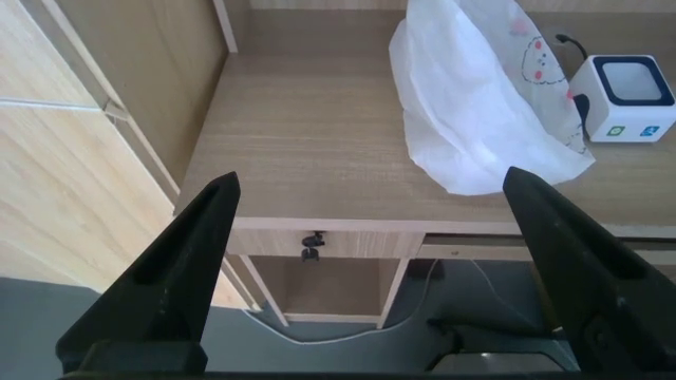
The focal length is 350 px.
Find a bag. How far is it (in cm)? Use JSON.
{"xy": [491, 116], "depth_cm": 38.7}
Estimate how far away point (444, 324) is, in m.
1.041
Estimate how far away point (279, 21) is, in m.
0.656
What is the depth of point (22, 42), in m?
0.305
